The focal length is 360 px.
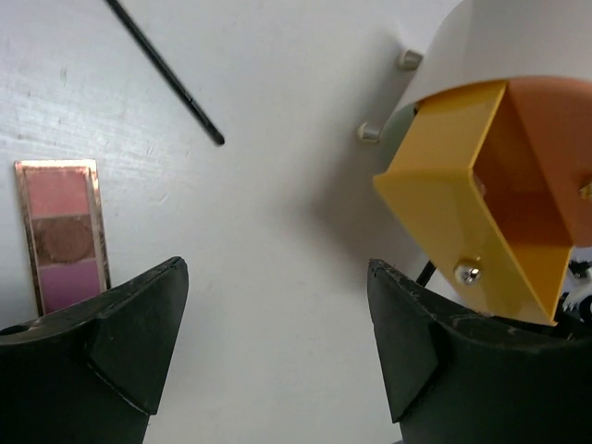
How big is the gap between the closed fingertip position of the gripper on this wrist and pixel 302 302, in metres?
0.239

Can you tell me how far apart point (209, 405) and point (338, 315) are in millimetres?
166

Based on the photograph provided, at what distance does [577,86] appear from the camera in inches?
9.45

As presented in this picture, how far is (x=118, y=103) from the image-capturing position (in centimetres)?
26.5

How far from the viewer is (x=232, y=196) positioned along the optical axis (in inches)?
12.78

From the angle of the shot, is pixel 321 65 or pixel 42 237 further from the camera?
pixel 321 65

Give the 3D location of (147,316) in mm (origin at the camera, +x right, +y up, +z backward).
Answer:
(-43, -28, -109)

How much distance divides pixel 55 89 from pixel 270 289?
0.236m

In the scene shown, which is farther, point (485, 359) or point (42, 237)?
point (42, 237)

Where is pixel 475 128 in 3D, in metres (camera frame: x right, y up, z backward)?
(0.131, 0.068, -0.253)

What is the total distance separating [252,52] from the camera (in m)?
0.330

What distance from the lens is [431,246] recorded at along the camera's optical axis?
320mm

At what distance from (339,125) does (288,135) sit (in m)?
0.072

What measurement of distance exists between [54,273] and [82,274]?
1.7 cm

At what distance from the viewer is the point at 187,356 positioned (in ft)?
1.000

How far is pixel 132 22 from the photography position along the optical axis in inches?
10.51

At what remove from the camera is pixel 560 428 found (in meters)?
0.048

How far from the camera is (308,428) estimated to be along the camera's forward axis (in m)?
0.390

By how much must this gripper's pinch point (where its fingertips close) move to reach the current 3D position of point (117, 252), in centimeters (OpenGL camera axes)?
(-12.2, -0.4, -11.9)

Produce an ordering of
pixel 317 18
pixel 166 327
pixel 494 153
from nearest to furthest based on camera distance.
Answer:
pixel 166 327 → pixel 494 153 → pixel 317 18

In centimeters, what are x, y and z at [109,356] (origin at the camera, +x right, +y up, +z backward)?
(-4.3, -3.2, -8.7)

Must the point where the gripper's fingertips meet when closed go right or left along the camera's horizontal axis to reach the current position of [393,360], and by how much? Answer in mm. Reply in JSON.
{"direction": "right", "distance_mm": 38}

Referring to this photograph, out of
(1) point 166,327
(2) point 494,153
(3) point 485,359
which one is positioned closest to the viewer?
(3) point 485,359

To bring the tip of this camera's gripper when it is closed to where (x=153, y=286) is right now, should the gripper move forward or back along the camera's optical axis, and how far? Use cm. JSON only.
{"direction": "back", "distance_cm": 3.7}

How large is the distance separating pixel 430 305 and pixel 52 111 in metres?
0.263

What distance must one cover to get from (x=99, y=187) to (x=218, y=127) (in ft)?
0.358

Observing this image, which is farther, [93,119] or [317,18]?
[317,18]
